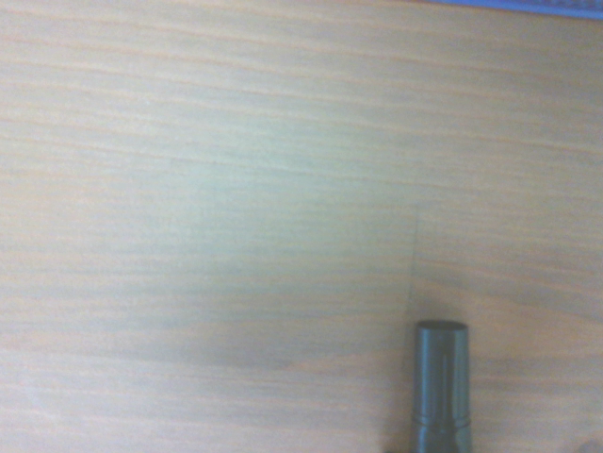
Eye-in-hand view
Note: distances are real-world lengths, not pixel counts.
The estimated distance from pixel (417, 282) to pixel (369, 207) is 2.3 cm.
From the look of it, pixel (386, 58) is 14.3 cm from the camera.
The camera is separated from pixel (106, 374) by 15.1 cm.
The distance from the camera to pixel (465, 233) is 14.6 cm.
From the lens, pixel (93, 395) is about 15.1 cm away.
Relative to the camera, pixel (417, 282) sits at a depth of 14.8 cm.
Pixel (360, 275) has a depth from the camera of 14.8 cm.
